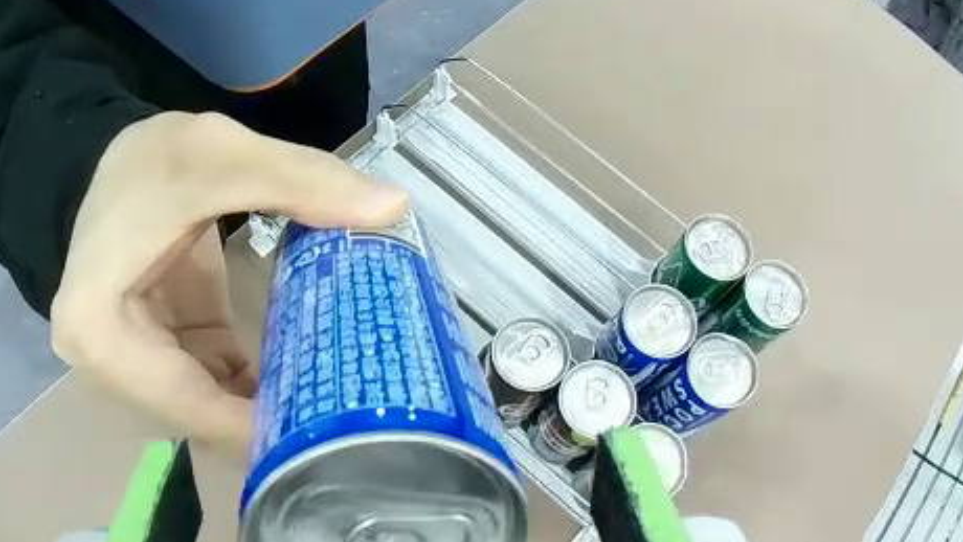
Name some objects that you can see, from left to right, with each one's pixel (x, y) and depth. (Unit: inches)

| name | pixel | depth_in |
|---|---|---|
| silver can | [526, 358] | 18.7 |
| silver can | [595, 396] | 18.2 |
| silver can | [668, 453] | 17.4 |
| green can | [712, 254] | 19.4 |
| green can | [771, 298] | 18.7 |

